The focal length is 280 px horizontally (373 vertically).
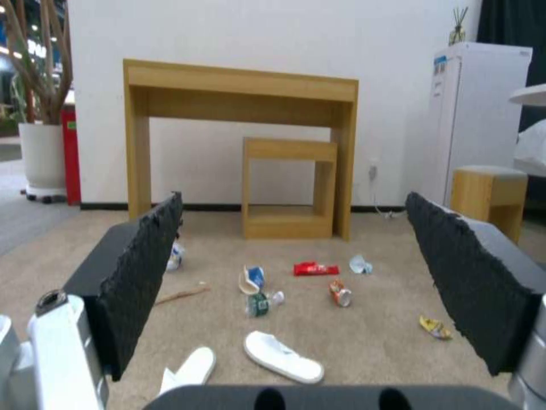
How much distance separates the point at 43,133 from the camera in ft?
7.054

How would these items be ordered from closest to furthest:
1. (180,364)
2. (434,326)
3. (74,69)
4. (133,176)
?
(180,364), (434,326), (133,176), (74,69)

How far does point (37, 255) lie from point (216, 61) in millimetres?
1493

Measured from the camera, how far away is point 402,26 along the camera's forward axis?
7.718 feet

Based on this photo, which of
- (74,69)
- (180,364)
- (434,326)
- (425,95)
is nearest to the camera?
(180,364)

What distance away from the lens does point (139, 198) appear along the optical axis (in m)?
1.698

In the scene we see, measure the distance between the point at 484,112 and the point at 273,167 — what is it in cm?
155.1

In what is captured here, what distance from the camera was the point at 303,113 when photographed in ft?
6.470

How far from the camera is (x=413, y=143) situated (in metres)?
2.508

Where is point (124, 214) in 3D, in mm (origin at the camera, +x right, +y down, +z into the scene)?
(-1153, 59, 2092)

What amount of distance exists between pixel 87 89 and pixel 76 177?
21.69 inches

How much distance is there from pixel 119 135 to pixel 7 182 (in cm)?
179.8

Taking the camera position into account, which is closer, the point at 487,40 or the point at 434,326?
the point at 434,326

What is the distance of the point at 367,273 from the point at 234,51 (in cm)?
160.2

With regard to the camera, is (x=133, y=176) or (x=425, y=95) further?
(x=425, y=95)

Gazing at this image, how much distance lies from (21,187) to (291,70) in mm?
2754

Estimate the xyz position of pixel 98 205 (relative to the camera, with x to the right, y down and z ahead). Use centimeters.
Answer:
(-138.2, 0.7, 213.2)

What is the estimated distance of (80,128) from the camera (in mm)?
2055

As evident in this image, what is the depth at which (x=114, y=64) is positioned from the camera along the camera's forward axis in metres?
2.041

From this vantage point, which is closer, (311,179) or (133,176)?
(133,176)

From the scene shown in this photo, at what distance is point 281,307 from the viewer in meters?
1.097

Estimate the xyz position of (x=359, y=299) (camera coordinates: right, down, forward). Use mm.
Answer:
(361, 308, 1181)

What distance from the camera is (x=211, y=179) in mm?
2269
